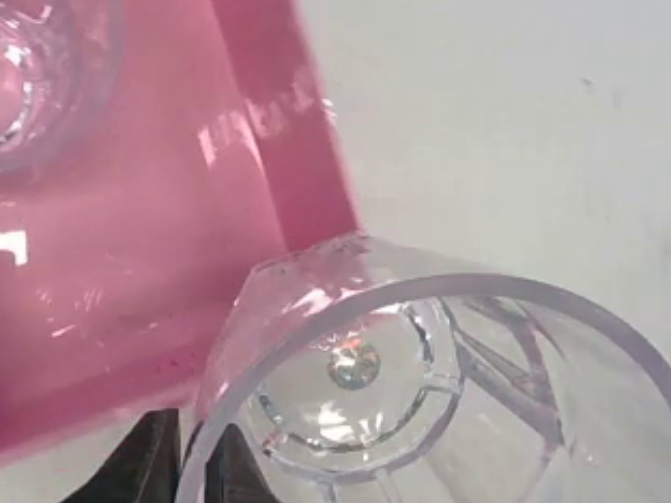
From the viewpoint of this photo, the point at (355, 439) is 0.19 m away.
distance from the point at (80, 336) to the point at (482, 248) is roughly 0.18 m
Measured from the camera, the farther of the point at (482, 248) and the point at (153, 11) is the point at (482, 248).
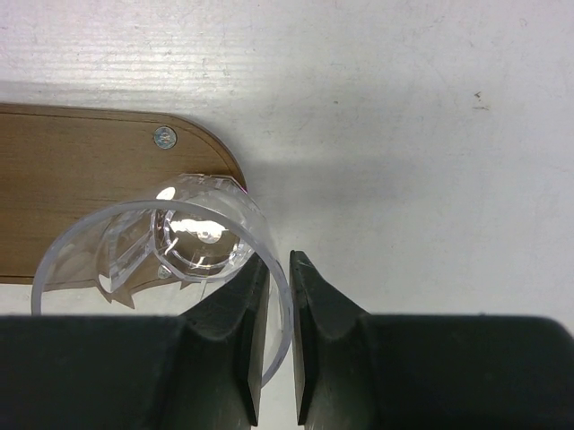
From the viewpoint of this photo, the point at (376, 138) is 0.22 m away.
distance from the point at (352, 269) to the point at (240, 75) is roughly 0.14 m
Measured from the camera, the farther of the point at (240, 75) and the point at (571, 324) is the point at (571, 324).
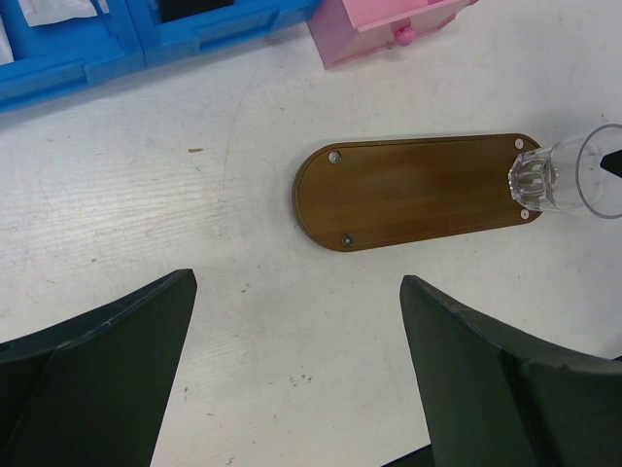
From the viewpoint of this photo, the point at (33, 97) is 0.27 m away.
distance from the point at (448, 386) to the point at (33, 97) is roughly 0.32 m
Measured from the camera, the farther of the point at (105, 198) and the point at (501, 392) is the point at (105, 198).
